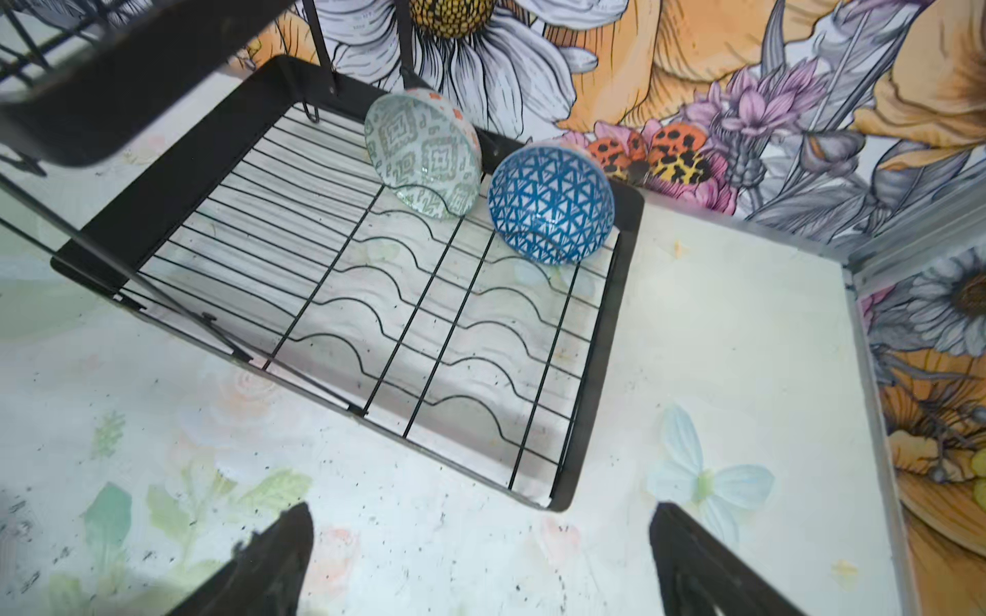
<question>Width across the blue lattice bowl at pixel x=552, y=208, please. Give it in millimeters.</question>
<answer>116 mm</answer>
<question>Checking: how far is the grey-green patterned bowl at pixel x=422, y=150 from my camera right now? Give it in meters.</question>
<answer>0.366 m</answer>
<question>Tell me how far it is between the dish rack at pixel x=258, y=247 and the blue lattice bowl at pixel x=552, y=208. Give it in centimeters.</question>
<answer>27.8 cm</answer>
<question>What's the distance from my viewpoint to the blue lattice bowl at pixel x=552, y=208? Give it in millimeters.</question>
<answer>308 mm</answer>
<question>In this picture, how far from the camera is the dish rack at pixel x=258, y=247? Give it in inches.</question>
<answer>12.9 in</answer>
